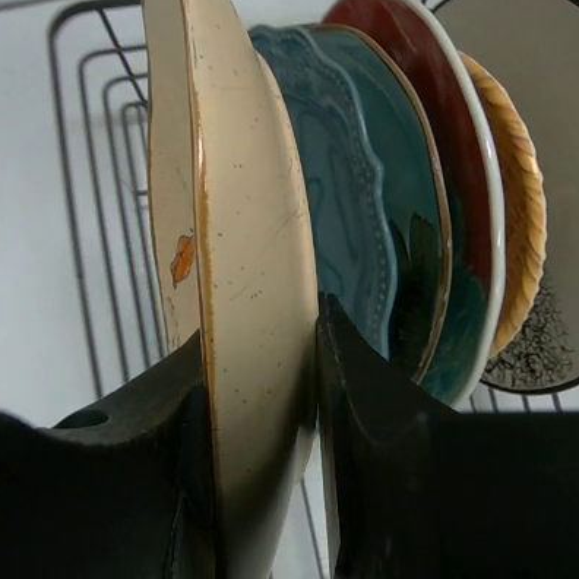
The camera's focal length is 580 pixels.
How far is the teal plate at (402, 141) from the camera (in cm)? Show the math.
Real size ≈ 13.1 cm
Opposite edges: (359, 34), (435, 345)
Apparent size = √((435 - 359)² + (345 - 34)²) = 320 px
Distance from the camera = focal length × real size / apparent size = 580 × 13.1 / 320 = 23.7 cm
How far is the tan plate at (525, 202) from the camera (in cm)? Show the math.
Real size ≈ 10.7 cm
Opposite edges: (498, 81), (523, 323)
Apparent size = √((523 - 498)² + (323 - 81)²) = 243 px
Distance from the camera = focal length × real size / apparent size = 580 × 10.7 / 243 = 25.5 cm
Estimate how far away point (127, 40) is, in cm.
42.1
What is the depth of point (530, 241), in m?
0.246
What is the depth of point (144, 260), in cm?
39.4
